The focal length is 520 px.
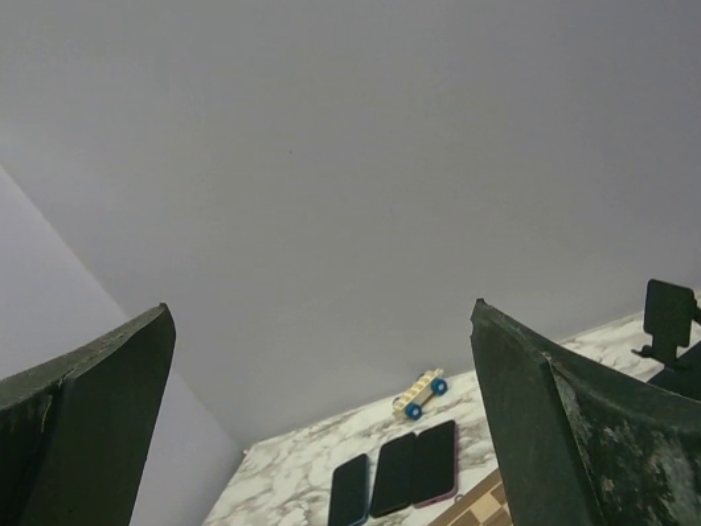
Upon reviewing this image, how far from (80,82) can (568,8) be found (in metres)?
0.812

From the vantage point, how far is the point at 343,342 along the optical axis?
1.008 m

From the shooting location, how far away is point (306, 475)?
3.147 ft

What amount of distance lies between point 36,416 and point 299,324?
94.4 cm

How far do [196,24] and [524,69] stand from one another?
504 millimetres

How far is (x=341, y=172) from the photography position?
84.6 cm

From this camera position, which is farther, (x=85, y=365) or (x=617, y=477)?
(x=85, y=365)

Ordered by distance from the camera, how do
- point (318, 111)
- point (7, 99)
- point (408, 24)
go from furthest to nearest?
1. point (7, 99)
2. point (318, 111)
3. point (408, 24)

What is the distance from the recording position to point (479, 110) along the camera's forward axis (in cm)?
74.0

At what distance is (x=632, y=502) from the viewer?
6.9 centimetres

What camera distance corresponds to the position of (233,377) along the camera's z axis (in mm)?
1143

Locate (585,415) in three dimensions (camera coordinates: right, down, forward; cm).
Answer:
(3.7, 2.4, 8.2)

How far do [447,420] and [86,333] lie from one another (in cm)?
74.1

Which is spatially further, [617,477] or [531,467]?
[531,467]

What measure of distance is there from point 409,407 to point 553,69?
0.577 metres

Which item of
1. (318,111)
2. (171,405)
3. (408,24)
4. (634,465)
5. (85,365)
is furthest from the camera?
(171,405)

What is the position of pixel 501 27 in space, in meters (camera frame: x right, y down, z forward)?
(0.201, -0.314, 0.682)

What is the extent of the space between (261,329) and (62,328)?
0.393m

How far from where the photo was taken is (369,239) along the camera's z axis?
88.9cm

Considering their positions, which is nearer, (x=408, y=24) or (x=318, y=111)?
(x=408, y=24)

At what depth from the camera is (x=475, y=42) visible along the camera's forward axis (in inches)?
27.55

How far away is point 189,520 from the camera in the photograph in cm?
106.3

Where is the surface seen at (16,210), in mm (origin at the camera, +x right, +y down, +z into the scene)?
(-683, -107, 1038)
